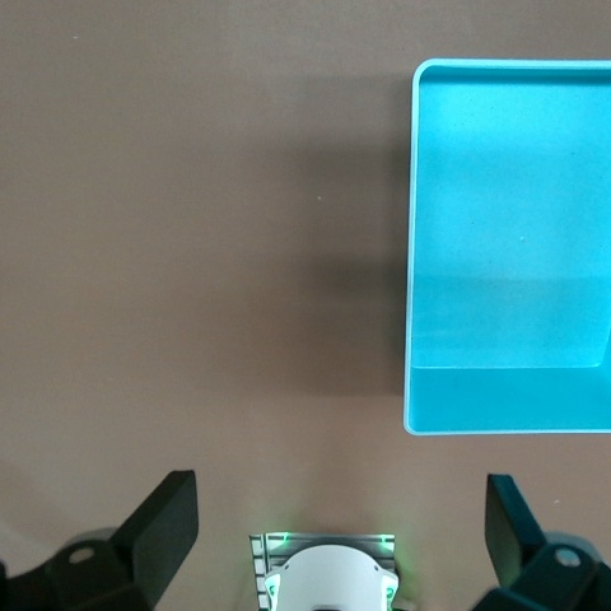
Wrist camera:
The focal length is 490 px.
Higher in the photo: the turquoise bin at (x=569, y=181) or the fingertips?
In the photo, the turquoise bin at (x=569, y=181) appears higher than the fingertips.

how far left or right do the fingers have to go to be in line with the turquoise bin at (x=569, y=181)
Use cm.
19.4 cm to the right, approximately.

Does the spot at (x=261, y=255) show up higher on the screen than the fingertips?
Yes.

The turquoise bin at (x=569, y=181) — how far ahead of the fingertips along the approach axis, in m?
It's 0.316 m.

